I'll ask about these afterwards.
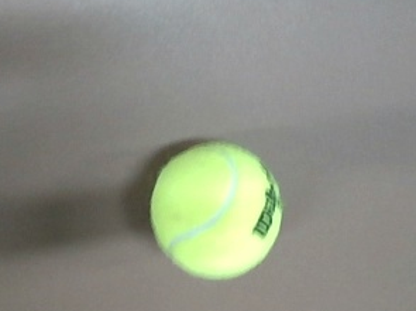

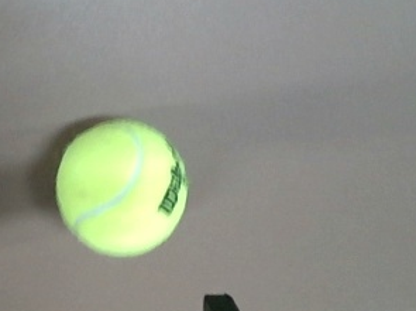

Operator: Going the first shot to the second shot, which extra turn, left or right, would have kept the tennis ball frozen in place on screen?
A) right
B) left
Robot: B
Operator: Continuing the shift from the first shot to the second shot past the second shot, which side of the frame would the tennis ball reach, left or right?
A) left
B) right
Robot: A
